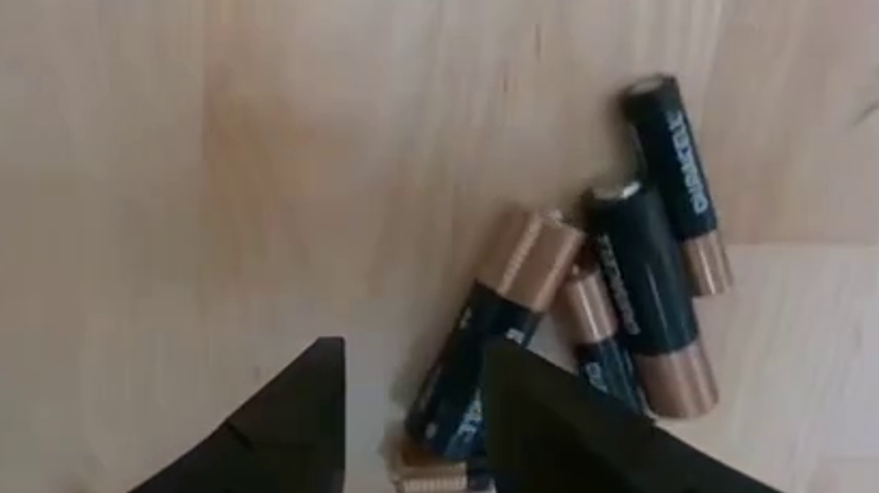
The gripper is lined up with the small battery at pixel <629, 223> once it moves 3.8 cm to the right and 1.6 cm up.
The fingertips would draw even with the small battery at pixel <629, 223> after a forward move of 2.1 cm.
